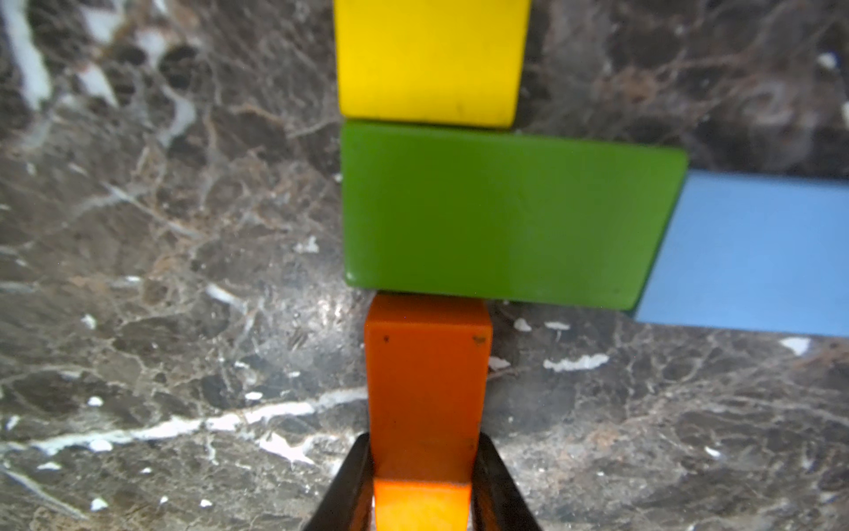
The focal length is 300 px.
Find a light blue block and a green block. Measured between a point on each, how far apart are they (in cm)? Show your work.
Light blue block: at (750, 268), depth ≈ 5.7 cm
Green block: at (484, 214), depth ≈ 5.5 cm
Gap across the image ≈ 5.2 cm
Depth gap = 5.7 - 5.5 = 0.2 cm
Total distance = √(gap across the image² + depth gap²) = √(5.2² + 0.2²) = 5.2 cm
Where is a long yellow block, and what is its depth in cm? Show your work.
Location: (429, 58)
Opposite edges: (337, 63), (521, 63)
Size in pixels = 521 - 337 = 184 px
Real size ≈ 2.9 cm
Depth = focal length × real size / size in pixels = 300 × 2.9 / 184 = 4.7 cm
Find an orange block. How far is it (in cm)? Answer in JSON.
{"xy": [429, 336], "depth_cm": 6.6}
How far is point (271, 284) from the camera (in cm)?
7.9
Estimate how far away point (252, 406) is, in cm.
9.6
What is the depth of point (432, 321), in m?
0.066
